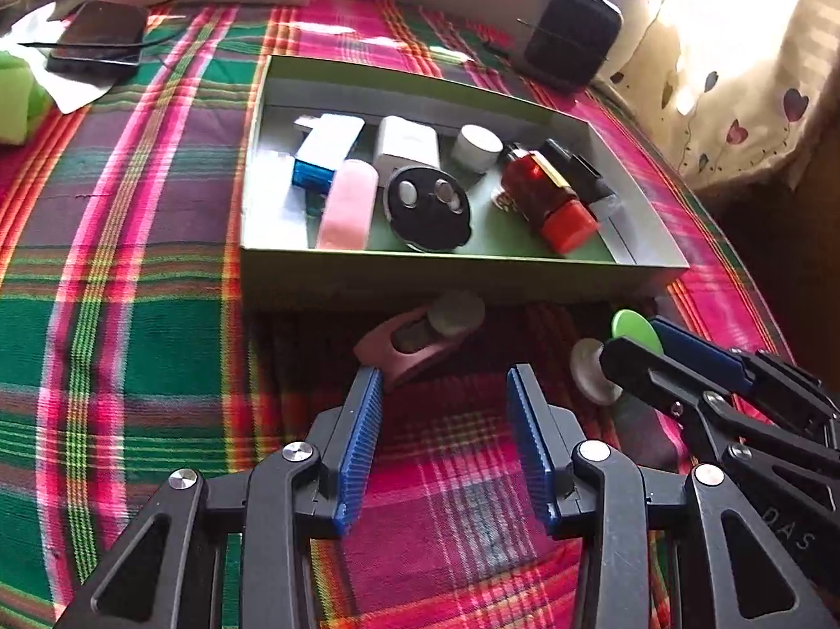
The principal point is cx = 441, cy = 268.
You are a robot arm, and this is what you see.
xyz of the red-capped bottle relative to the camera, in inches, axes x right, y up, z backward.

(1.9, 2.0, -8.2)

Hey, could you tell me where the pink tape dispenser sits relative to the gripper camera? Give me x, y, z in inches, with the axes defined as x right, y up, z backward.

(-0.4, -0.9, -5.2)

